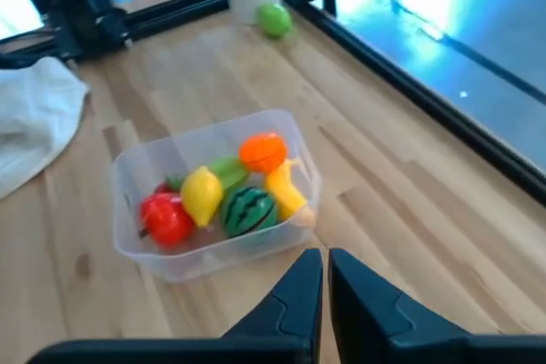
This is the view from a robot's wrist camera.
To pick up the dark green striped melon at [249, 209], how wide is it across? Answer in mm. ~57 mm
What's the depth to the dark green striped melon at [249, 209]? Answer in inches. ~14.3 in
